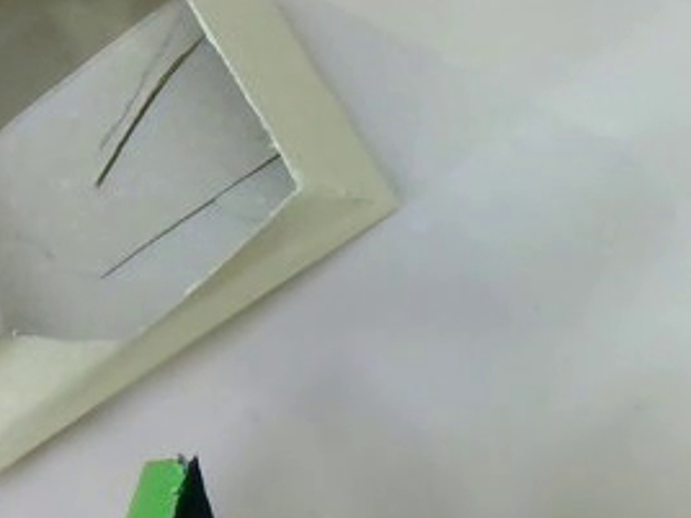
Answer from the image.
- Looking at this photo, what's the depth of the spot at pixel (230,485)?
Options: 52.6 cm | 24.8 cm | 111.5 cm | 236.3 cm
- 24.8 cm
- Looking at this photo, what's the depth of the spot at pixel (323,179)?
Options: 9.5 cm | 17.7 cm
- 17.7 cm
- Looking at this photo, what's the depth of the spot at pixel (426,29)?
Options: 202.0 cm | 99.2 cm | 48.7 cm | 23.9 cm
- 23.9 cm
- Looking at this photo, what's the depth of the spot at pixel (638,426)?
Options: 22.5 cm | 11.3 cm
- 22.5 cm
- Looking at this photo, what's the depth of the spot at pixel (290,503)?
Options: 24.4 cm | 13.2 cm | 45.3 cm
- 24.4 cm
- Looking at this photo, what's the depth of the spot at pixel (16,132)?
Options: 56.9 cm | 26.5 cm
- 26.5 cm
- Is distance camera to the spot at pixel (179,1) smaller than 60 cm?
Options: Yes | No
- Yes
